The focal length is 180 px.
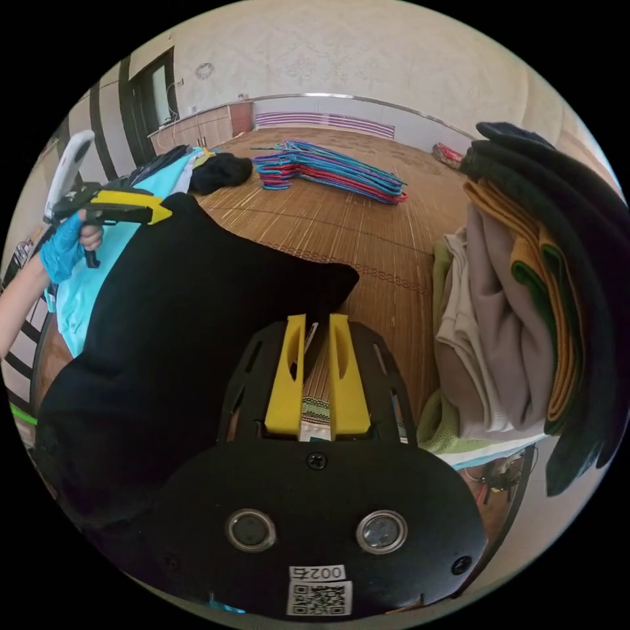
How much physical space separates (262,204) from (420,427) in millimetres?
471

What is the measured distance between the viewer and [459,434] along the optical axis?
125 millimetres

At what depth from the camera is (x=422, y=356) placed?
0.688 feet

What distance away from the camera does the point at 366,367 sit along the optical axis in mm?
81

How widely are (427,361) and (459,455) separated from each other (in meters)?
0.144

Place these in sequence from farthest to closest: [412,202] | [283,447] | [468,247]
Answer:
[412,202]
[468,247]
[283,447]

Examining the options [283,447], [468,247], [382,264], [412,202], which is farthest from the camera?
[412,202]

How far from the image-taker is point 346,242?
0.298 metres

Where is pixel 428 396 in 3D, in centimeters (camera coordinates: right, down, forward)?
(13.2, 9.3, 18.6)

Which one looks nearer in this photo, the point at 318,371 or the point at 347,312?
the point at 318,371

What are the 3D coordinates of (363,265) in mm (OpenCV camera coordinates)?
(72, -82, 273)

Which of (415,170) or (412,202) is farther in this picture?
(415,170)

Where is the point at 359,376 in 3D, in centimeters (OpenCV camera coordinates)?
(1.9, 2.5, 7.8)

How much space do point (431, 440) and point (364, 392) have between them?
149 millimetres

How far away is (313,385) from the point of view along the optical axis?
0.183 meters

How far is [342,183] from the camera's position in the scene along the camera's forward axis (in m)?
0.391

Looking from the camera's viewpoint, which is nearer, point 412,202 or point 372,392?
point 372,392

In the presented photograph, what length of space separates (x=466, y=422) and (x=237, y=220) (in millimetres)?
454

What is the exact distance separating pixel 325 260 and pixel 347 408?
238mm

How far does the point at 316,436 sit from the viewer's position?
16.0 cm

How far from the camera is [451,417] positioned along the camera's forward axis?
0.447 ft

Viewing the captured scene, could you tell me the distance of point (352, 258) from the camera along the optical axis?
279mm

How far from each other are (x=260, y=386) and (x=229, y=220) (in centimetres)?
36.1
